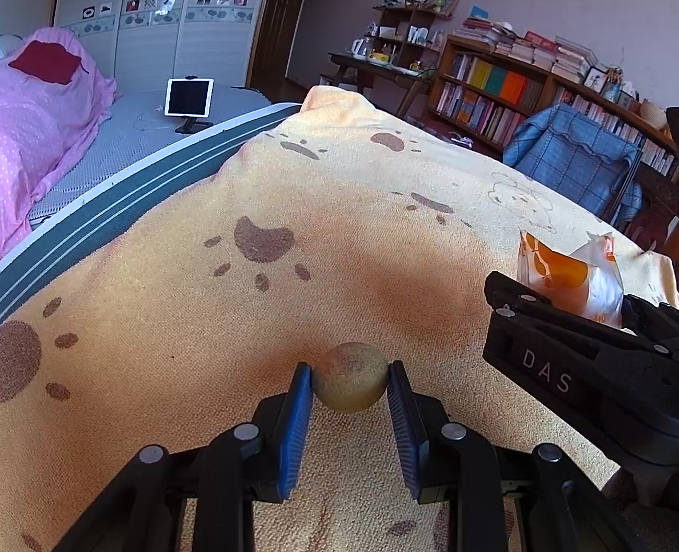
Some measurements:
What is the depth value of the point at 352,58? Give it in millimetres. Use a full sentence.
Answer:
The point at 352,58 lies at roughly 2127 millimetres from the camera.
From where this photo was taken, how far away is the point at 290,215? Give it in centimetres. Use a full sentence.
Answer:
The point at 290,215 sits 22.7 centimetres from the camera.
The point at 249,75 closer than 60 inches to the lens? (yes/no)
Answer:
no
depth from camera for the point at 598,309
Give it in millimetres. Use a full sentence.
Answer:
The point at 598,309 is at a depth of 125 millimetres.
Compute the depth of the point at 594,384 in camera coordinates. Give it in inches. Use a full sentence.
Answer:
The point at 594,384 has a depth from the camera of 2.5 inches.
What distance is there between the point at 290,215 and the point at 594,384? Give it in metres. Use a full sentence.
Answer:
The direct distance between the point at 290,215 and the point at 594,384 works out to 0.207 metres.
